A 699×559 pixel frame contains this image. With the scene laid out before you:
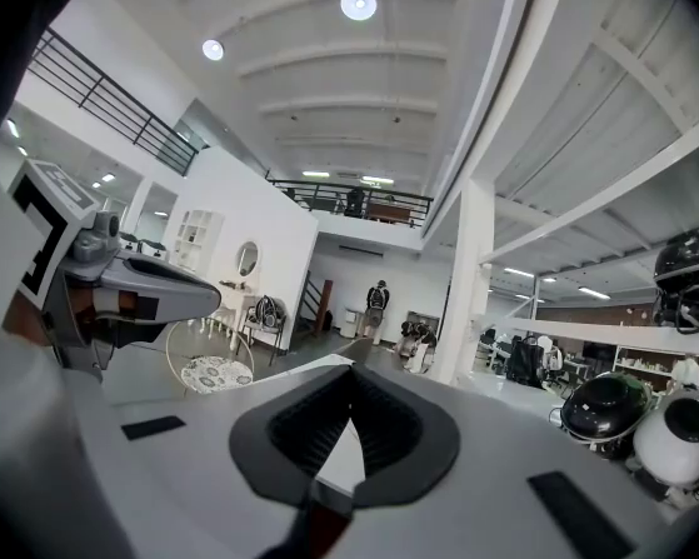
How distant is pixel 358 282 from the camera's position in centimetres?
501.0

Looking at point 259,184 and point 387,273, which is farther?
point 387,273

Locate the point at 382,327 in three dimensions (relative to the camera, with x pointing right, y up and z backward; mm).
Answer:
(848, -1250, -4833)

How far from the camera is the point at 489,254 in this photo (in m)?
1.102

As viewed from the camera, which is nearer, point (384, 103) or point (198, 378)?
point (198, 378)

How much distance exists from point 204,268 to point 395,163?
254.77 inches

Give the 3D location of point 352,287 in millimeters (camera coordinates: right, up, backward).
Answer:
(66, -203, -5020)

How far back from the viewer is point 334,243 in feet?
16.983

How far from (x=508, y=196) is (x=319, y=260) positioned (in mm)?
4443

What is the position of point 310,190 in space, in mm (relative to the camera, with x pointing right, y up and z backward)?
(-1044, 2369, -4680)

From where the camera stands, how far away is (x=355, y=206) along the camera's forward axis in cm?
450.9

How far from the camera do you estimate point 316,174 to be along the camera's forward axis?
7156 millimetres

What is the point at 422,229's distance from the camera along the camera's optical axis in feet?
11.591

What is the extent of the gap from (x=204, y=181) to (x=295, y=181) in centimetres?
222.9

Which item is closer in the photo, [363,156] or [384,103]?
[384,103]

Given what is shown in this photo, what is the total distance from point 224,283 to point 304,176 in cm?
657.2

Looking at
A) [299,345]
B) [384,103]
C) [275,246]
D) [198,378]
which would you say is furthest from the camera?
[384,103]

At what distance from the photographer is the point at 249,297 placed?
2.382 m

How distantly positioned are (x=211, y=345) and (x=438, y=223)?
354.7cm

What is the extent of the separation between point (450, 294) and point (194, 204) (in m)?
4.803

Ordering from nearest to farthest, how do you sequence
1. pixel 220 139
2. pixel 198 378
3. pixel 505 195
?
pixel 198 378 → pixel 505 195 → pixel 220 139

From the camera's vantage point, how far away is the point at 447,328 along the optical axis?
137.2 centimetres

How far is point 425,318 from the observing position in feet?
15.357
